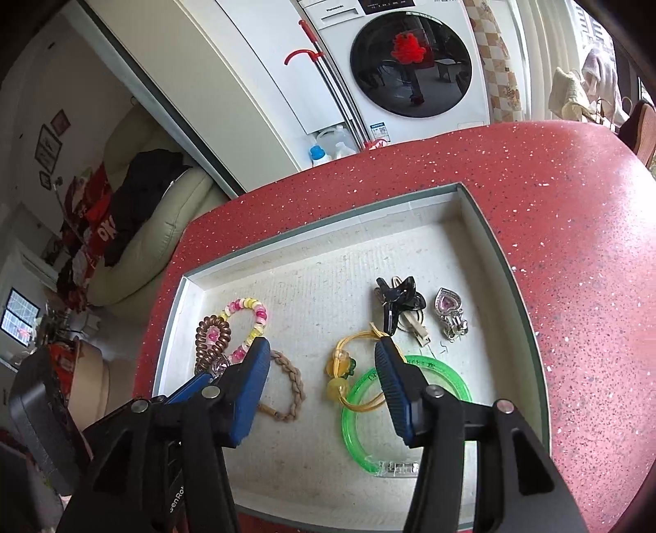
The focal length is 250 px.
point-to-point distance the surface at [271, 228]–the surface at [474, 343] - 23.8 cm.
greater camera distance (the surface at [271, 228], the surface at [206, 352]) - The surface at [271, 228].
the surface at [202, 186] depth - 87.9 cm.
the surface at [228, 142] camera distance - 76.7 cm.
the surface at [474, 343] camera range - 12.9 cm.
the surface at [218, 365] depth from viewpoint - 19.8 cm.
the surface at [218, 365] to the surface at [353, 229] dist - 16.2 cm.
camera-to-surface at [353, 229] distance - 19.8 cm.
